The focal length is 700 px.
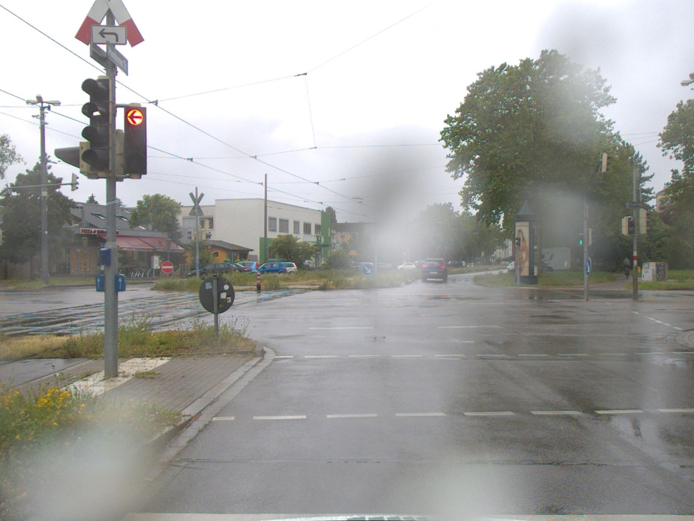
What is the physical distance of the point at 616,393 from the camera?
800cm

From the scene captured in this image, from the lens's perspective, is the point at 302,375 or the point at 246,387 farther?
the point at 302,375

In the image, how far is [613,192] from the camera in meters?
50.5

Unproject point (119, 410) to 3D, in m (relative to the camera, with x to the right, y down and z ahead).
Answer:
(-1.95, 1.23, 6.09)

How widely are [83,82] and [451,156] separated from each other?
1932 inches

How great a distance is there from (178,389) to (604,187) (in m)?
47.2

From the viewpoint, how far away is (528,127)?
48848 millimetres

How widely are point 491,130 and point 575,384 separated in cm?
4793

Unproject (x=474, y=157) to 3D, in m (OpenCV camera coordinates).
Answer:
(9.30, -7.17, 50.93)

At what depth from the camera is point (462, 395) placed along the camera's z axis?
7.95 meters

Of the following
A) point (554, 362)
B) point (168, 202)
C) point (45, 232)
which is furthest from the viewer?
point (168, 202)

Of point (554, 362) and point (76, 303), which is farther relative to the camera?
point (554, 362)

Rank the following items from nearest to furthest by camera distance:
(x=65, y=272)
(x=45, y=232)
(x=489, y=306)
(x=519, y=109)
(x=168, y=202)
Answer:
(x=489, y=306), (x=45, y=232), (x=519, y=109), (x=65, y=272), (x=168, y=202)

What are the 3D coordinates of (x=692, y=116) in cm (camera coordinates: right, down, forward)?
(1991, -791, 3974)

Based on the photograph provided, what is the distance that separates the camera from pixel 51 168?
50.7m

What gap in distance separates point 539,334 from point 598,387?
6.05 m

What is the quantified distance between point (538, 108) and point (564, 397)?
4434cm

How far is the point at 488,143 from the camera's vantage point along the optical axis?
1940 inches

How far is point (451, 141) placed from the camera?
5516 centimetres

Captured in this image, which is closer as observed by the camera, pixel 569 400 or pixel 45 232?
pixel 569 400

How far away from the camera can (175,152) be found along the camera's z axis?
30.1 ft

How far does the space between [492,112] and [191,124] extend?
143ft

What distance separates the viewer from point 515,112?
2009 inches
